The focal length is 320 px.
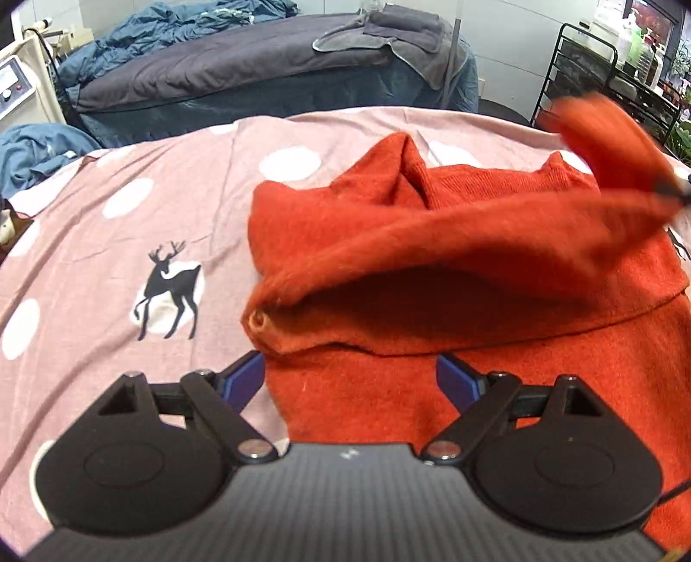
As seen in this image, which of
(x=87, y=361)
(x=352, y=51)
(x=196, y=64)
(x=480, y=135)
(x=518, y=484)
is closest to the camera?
(x=518, y=484)

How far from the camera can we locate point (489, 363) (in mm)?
198

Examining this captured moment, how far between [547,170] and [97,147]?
4.621ft

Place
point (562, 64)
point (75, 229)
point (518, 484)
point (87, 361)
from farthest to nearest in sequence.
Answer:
1. point (562, 64)
2. point (75, 229)
3. point (87, 361)
4. point (518, 484)

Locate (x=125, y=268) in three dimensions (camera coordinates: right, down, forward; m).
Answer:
(-0.204, -0.008, 0.241)

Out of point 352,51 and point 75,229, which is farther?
point 352,51

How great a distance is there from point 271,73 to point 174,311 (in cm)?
70.3

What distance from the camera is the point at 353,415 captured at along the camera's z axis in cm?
17.0

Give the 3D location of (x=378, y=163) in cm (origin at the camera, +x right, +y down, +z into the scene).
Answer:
(2.7, -10.3, 28.0)

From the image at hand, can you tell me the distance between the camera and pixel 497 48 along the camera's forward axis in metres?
0.996

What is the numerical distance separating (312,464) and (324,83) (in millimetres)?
806

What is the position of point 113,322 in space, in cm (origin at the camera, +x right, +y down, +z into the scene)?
(-19.1, 3.7, 20.7)

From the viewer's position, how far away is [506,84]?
1115mm

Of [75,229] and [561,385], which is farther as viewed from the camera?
[75,229]

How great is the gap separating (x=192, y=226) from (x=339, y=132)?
21.9 cm

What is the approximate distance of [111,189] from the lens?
0.311 meters

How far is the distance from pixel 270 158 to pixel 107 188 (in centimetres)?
22.1

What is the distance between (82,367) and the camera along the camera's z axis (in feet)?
0.596

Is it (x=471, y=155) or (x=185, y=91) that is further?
(x=185, y=91)

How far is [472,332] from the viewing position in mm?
198

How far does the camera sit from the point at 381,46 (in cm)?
57.6

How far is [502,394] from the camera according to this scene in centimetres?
8.3

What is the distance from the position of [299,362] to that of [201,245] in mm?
146
